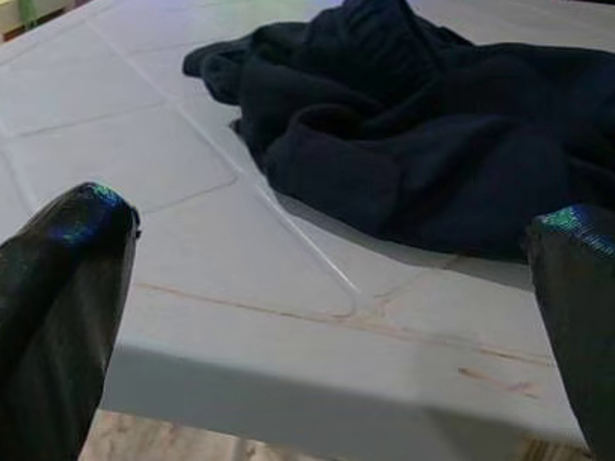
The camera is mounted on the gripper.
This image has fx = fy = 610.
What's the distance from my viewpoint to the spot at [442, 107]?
Approx. 323 mm
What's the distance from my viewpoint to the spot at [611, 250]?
Approx. 83 mm
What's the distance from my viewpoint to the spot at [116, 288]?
Approx. 92 mm
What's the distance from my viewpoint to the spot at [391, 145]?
Approx. 288 mm
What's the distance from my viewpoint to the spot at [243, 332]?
Approx. 219 mm
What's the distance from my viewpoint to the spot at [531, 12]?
Approx. 798 mm
